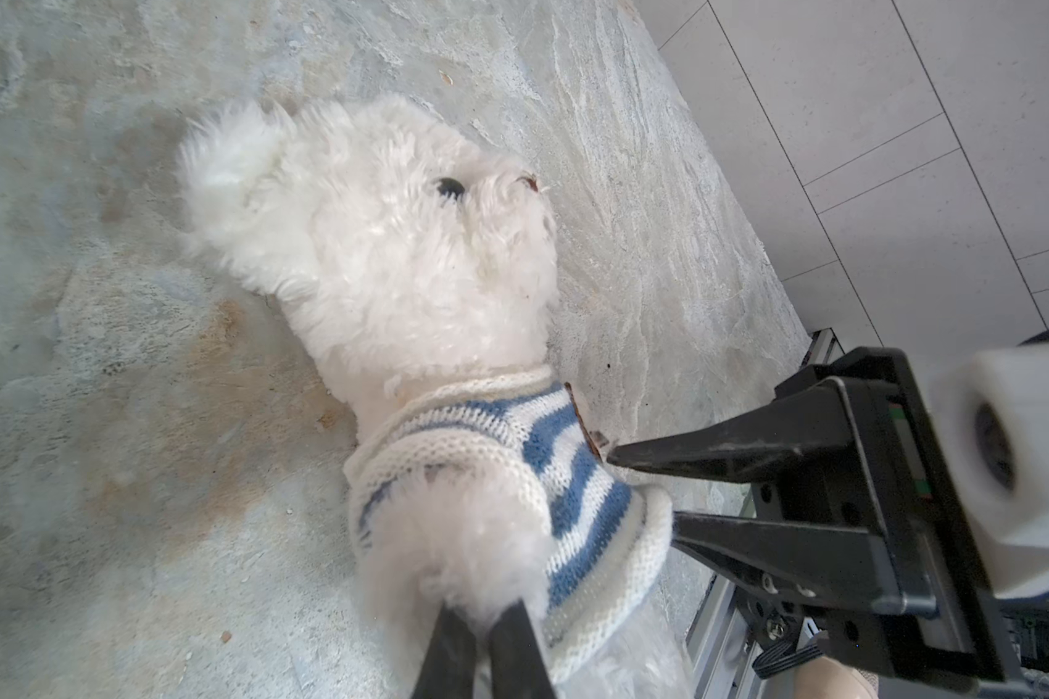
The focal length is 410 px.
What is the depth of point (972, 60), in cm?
39.0
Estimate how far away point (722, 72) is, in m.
0.510
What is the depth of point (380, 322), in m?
0.134
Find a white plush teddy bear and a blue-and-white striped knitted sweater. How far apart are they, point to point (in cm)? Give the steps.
White plush teddy bear: at (360, 214), depth ≈ 13.2 cm
Blue-and-white striped knitted sweater: at (508, 417), depth ≈ 12.9 cm
Offset across the image ≈ 7.6 cm
Depth offset = 13.2 − 12.9 = 0.3 cm
Total distance = √(offset across the image² + depth offset²) = √(7.6² + 0.3²) = 7.6 cm
